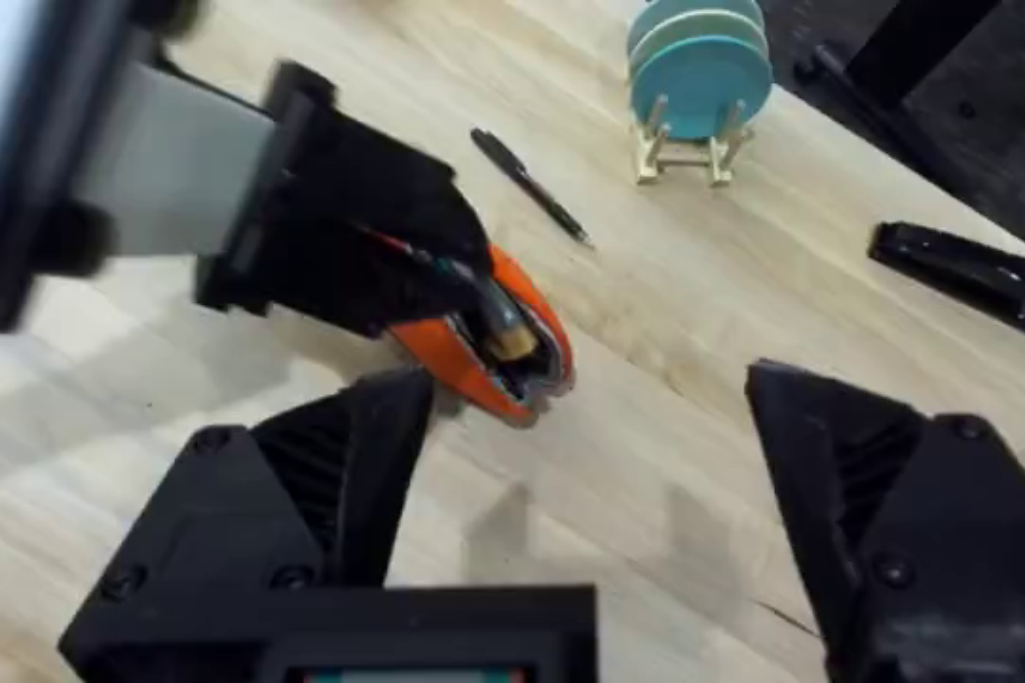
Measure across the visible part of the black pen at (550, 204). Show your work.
True span: about 14.4 cm
Endpoints: (473, 128), (593, 247)
Span in the image = sqrt((593 - 473)^2 + (247 - 128)^2) = 169 px
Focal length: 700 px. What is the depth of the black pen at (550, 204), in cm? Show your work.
Depth = focal length * true span / span in the image = 700 * 14.4 / 169 = 59.6 cm
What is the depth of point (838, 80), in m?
1.639
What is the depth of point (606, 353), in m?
0.565
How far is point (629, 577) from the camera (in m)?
0.521
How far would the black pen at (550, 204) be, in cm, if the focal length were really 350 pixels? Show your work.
Depth = focal length * true span / span in the image = 350 * 14.4 / 169 = 29.8 cm
